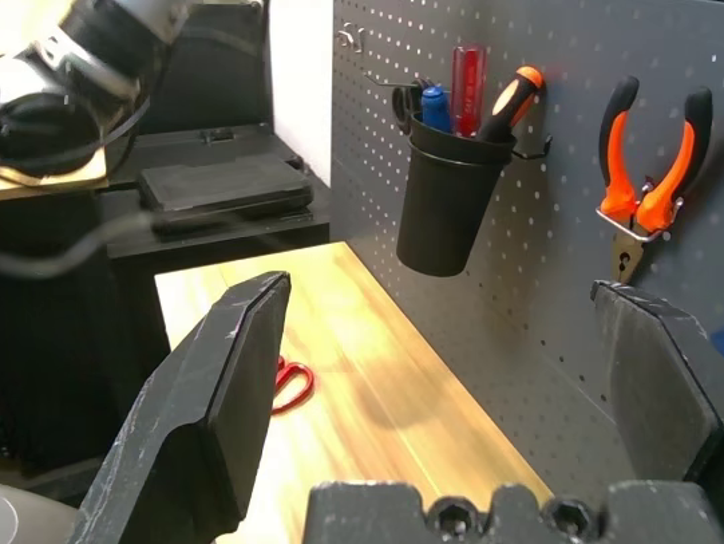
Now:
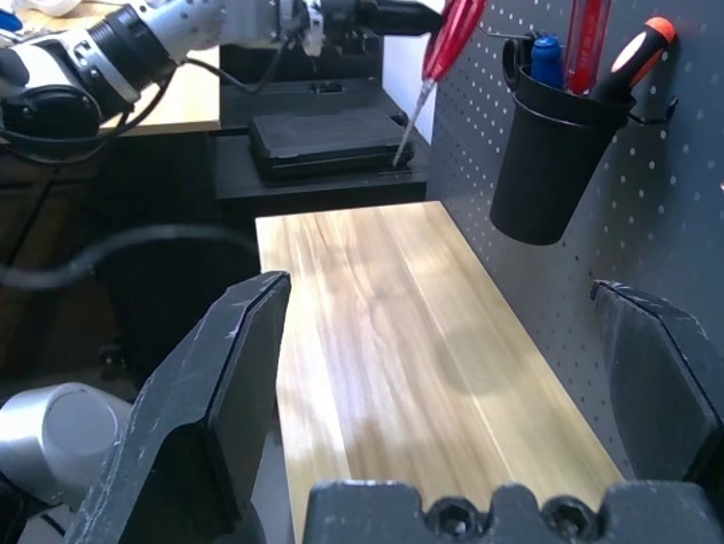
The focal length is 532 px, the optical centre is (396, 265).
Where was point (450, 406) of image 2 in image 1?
[377, 443]
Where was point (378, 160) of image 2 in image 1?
[277, 205]
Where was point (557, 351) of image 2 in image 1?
[472, 375]
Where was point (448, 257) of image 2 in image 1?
[359, 296]
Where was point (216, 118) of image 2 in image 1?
[102, 175]
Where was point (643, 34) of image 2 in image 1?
[515, 81]
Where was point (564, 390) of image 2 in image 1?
[482, 411]
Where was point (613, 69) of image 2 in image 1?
[494, 112]
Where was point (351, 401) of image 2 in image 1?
[276, 452]
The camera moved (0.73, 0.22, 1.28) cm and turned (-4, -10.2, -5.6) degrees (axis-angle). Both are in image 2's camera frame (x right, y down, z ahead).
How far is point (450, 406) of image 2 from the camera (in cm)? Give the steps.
Match in image 1: (377, 443)
Lens distortion: small
Without the rotation = (377, 443) rotated by (4, 10.2, 5.6) degrees = (456, 406)
Shift in x = 456 - 450 = 6 px, too small to triangulate
Depth ≈ 52.5 cm
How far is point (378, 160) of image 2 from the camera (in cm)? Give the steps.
Match in image 1: (277, 205)
Lens distortion: small
Without the rotation = (277, 205) rotated by (4, 10.2, 5.6) degrees = (381, 162)
Shift in x = 381 - 378 = 3 px, too small to triangulate
Depth ≈ 113.7 cm
